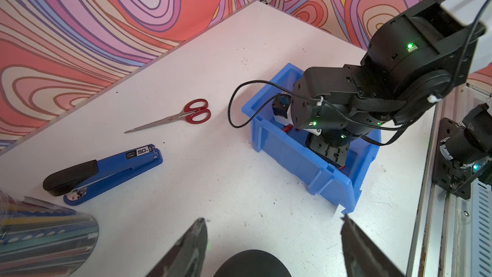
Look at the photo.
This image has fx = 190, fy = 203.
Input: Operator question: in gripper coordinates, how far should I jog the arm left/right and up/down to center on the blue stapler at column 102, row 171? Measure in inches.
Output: The gripper should go 11.1 in left and 4.8 in down.
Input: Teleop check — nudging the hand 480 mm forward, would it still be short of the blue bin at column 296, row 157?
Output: no
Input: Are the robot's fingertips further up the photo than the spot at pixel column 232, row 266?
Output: Yes.
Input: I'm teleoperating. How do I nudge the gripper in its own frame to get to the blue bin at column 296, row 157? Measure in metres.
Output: In the end effector's own frame, reaching the blue bin at column 296, row 157 takes a move of 0.041 m right, 0.110 m down and 0.201 m forward.
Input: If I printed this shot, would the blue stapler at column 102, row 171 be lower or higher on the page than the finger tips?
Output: In the shot, the blue stapler at column 102, row 171 appears higher than the finger tips.
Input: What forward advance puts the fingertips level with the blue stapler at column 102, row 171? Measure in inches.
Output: 7.2 in.
